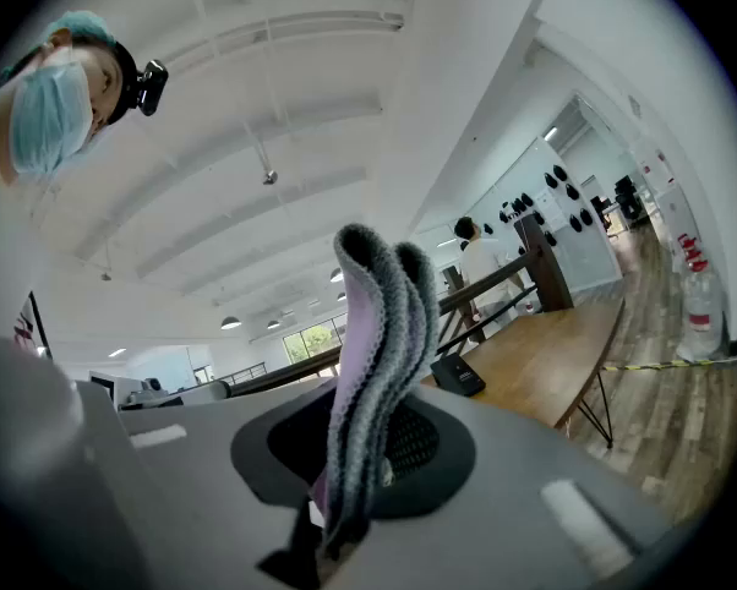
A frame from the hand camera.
the telephone at (x=456, y=373) or the surface at (x=451, y=131) farther away	the surface at (x=451, y=131)
the surface at (x=452, y=238) distance from viewpoint	4.3 m
further back: the surface at (x=246, y=238) or the surface at (x=387, y=256)	the surface at (x=246, y=238)
distance from camera to the surface at (x=493, y=170)	2.8 m
